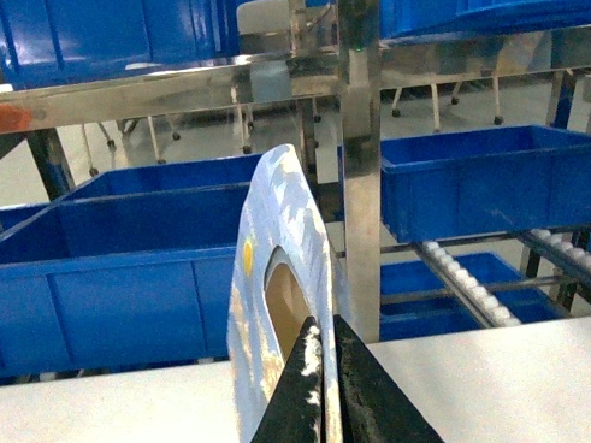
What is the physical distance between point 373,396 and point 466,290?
81.0 centimetres

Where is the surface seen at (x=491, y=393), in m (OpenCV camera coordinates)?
(0.214, 0.188, 0.534)

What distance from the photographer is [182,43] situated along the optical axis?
70.4cm

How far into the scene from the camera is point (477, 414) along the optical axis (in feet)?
1.680

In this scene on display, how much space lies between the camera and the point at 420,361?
0.577 meters

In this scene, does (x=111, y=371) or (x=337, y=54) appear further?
(x=111, y=371)

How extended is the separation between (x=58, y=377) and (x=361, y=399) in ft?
2.390

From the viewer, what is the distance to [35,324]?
2.103ft

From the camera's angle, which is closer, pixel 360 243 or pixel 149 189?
pixel 360 243

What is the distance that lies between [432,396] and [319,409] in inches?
20.21

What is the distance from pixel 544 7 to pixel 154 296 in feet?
1.769

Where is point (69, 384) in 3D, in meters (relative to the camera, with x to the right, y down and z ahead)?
(-0.279, 0.202, 0.584)

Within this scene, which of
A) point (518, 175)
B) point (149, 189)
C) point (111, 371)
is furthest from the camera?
point (149, 189)

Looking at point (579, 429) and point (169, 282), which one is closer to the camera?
point (579, 429)

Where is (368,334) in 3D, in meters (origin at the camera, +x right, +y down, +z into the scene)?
(0.090, 0.140, 0.604)

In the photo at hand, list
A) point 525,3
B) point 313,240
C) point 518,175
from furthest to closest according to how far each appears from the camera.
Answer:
point 518,175
point 525,3
point 313,240

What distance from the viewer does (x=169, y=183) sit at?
1.238 metres

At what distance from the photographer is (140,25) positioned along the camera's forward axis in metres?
0.690

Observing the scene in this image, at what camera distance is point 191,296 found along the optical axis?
0.641 m

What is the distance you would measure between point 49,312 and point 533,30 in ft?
2.126

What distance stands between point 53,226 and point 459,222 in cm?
81.5

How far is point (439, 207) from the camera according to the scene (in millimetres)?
1015

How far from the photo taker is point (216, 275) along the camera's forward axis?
63.4cm
